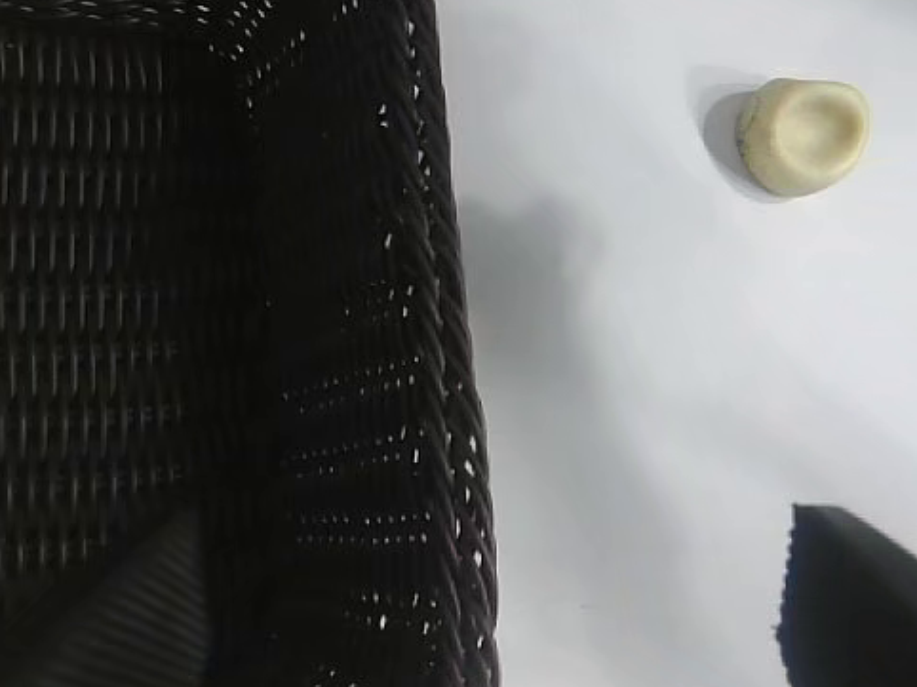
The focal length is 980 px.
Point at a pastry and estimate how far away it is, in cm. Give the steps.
Location: (807, 132)
Edge pixels: (737, 137), (868, 137)
Size in the image = 868 - 737 = 131 px
Physical size ≈ 6.5 cm
Depth = focal length · physical size / size in the image = 980 · 6.5 / 131 = 48.6 cm
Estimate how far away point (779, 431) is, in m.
0.49
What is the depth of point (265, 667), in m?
0.33
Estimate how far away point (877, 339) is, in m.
0.54
